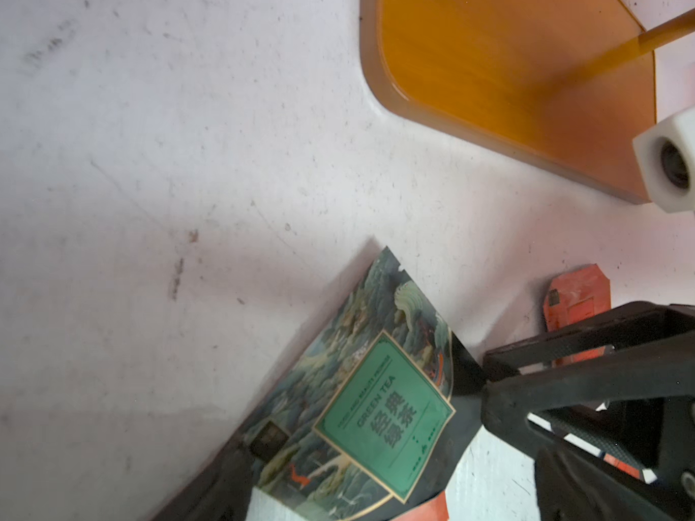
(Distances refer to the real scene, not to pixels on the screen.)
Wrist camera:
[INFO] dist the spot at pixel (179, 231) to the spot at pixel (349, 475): 3in
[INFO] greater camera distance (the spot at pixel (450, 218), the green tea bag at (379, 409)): The spot at pixel (450, 218)
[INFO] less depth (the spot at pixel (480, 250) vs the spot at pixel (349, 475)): The spot at pixel (349, 475)
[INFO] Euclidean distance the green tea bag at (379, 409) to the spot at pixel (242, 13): 5in
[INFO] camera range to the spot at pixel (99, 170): 3in
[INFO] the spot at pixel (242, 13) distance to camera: 4in
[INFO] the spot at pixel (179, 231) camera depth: 4in
